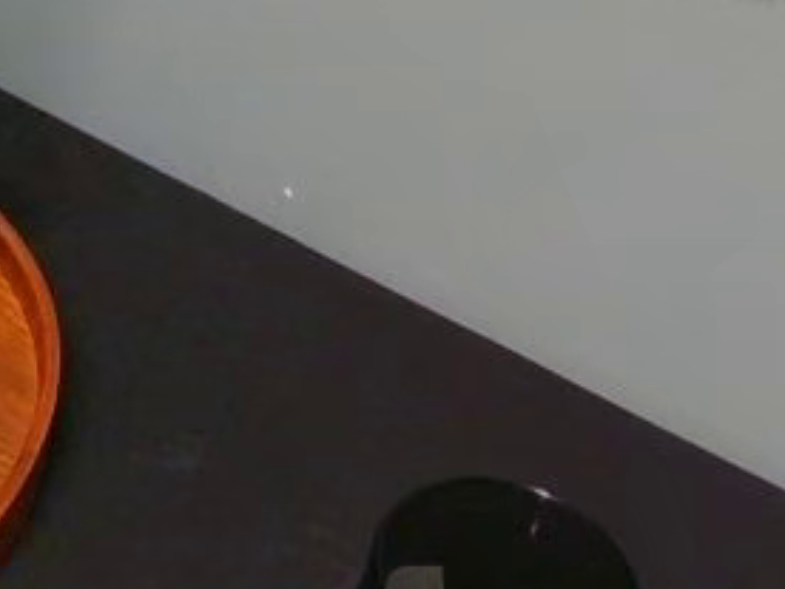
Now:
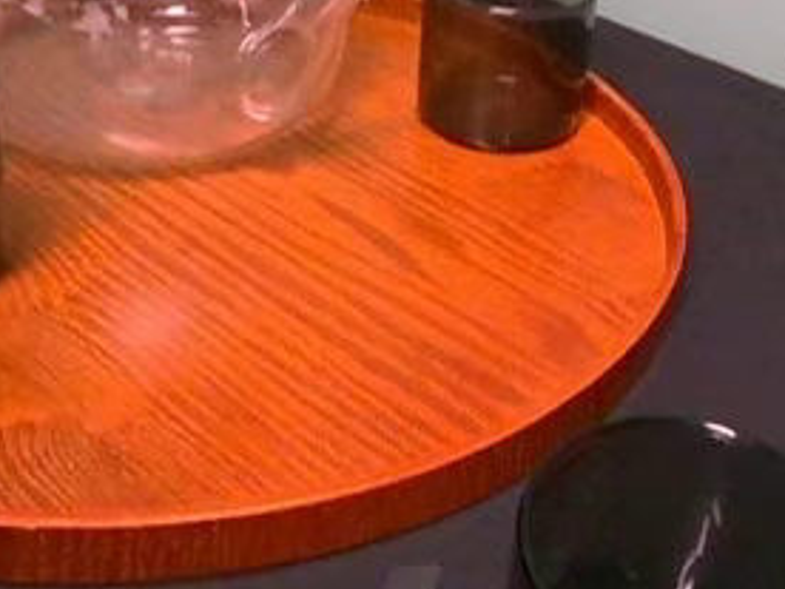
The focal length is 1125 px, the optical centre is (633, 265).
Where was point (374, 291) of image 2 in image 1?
out of view
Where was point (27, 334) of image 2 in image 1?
out of view
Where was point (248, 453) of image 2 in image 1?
out of view
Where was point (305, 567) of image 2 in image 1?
out of view
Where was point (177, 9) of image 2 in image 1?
out of view
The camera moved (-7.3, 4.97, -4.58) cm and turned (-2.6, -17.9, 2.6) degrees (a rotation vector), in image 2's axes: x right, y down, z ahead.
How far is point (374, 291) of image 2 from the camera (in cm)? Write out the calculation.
Same point in image 1: out of view, so can't triangulate
Estimated depth: about 34.6 cm
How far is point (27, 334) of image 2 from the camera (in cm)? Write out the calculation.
Same point in image 1: out of view, so can't triangulate
Estimated depth: about 30.5 cm
